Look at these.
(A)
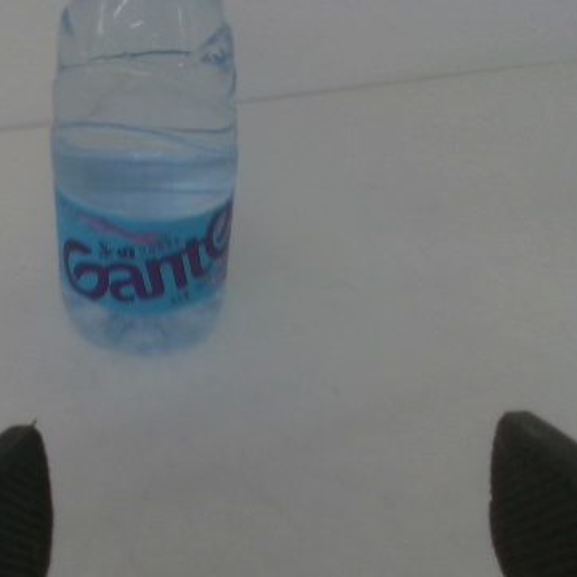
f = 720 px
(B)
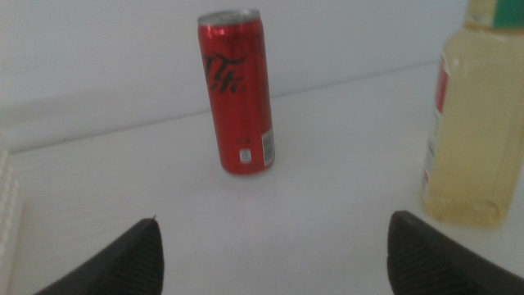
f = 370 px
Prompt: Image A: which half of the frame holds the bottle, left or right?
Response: Left

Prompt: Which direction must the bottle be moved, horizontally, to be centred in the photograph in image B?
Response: Left

